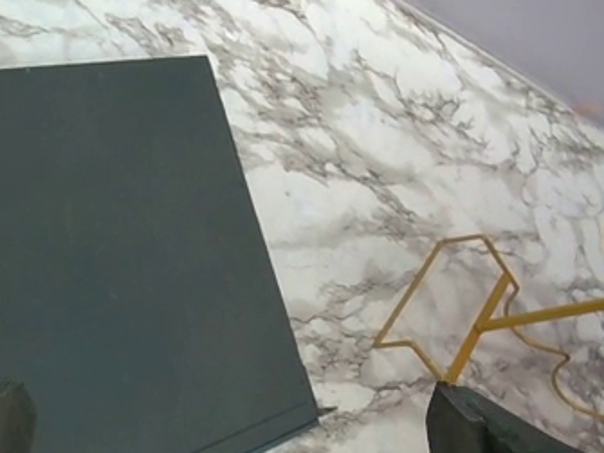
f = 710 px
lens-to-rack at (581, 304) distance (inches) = 23.0
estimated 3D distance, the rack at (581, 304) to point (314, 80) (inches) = 12.0
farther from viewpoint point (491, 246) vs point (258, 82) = point (491, 246)
